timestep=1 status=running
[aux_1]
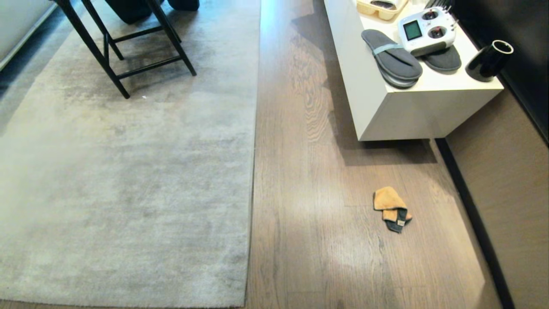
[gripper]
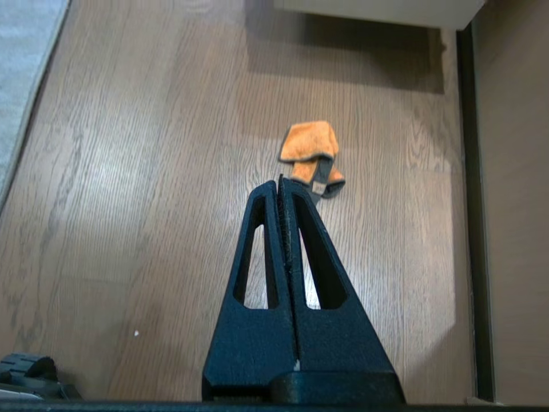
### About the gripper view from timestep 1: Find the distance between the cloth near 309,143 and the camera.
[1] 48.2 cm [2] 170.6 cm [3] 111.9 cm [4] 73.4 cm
4

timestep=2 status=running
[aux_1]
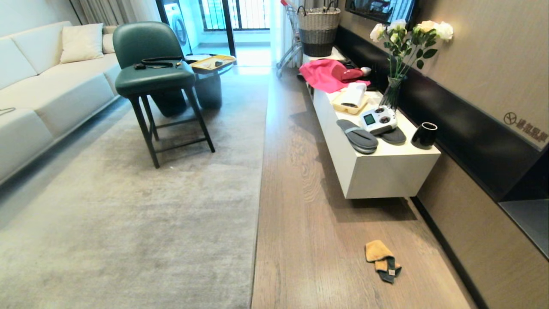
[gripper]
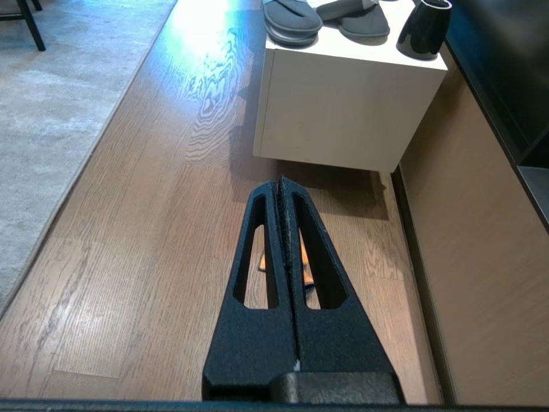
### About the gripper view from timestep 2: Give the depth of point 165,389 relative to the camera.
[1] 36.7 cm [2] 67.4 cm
2

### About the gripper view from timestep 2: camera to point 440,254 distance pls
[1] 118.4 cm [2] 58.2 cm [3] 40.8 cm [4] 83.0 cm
4

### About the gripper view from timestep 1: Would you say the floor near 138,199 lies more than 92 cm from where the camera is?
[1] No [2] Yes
1

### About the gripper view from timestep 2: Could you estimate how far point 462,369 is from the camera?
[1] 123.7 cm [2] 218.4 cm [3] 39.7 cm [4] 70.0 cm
4

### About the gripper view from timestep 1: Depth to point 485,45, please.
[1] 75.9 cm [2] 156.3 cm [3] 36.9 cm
1

